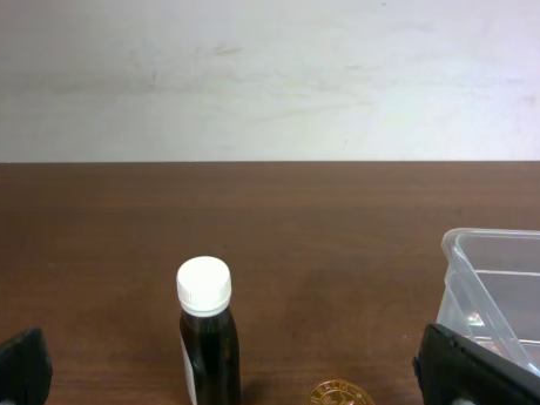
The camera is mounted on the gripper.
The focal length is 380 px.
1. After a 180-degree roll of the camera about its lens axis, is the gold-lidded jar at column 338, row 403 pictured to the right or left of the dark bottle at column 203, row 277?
left
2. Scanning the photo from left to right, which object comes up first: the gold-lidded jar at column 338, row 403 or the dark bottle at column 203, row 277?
the dark bottle
